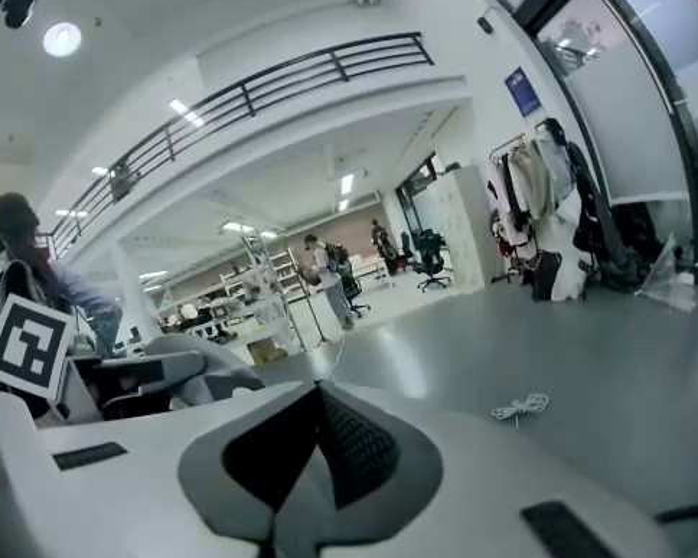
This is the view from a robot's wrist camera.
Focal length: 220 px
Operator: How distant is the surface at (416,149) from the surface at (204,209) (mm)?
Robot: 4415 mm
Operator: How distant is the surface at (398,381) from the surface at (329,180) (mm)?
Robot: 4013 mm
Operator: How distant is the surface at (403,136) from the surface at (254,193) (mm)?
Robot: 2989 mm
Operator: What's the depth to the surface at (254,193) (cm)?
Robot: 360.8 cm
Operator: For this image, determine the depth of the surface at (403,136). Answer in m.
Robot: 3.715 m
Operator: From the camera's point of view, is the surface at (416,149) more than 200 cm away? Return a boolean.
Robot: true
